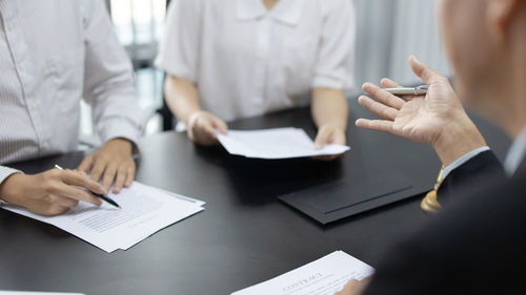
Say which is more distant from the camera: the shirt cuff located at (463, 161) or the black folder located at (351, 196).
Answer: The black folder.
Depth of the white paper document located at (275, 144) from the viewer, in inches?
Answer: 64.2 inches.
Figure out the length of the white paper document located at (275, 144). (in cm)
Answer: 26.9 centimetres.
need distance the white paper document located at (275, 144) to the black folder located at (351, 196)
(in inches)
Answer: 10.3 inches.
